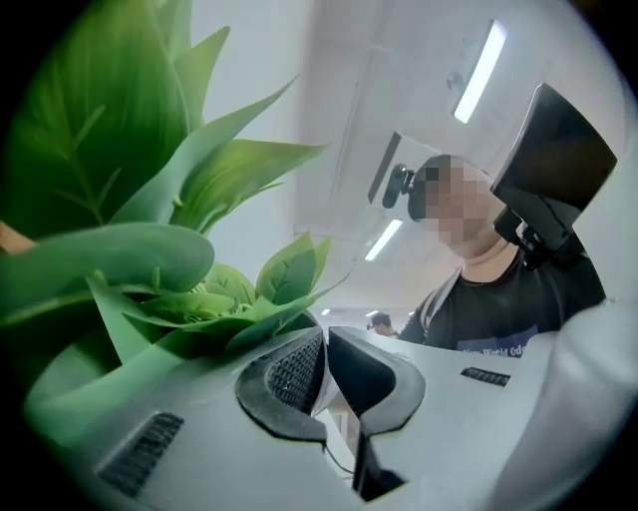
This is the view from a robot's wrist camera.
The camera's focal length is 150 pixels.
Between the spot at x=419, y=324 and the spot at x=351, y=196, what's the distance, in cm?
about 210.6 cm

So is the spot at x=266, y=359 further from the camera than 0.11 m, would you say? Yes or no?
no

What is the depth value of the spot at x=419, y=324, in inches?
about 11.7 in

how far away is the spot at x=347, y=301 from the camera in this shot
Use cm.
about 380.7 cm

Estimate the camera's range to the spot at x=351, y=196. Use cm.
about 212.6 cm

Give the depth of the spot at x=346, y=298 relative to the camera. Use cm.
about 382.3 cm

